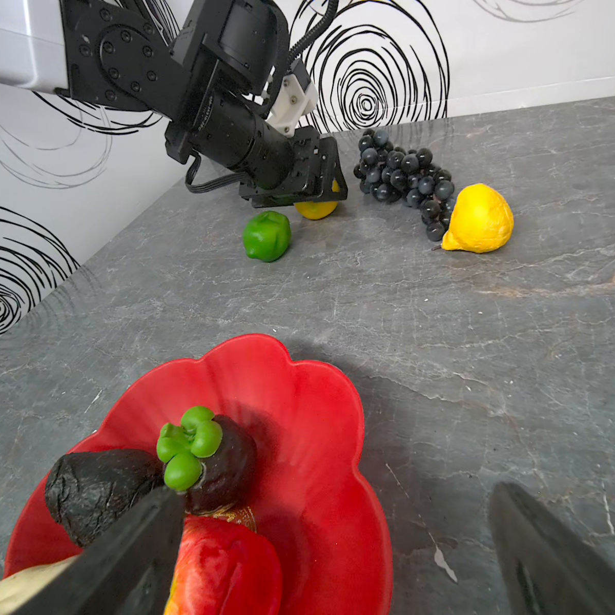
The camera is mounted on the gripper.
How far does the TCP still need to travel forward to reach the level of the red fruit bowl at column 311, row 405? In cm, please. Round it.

~12 cm

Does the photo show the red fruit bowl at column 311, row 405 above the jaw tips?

yes

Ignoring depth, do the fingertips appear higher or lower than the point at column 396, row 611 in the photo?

higher

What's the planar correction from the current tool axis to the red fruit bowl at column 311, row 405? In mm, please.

left by 14 mm and down by 78 mm

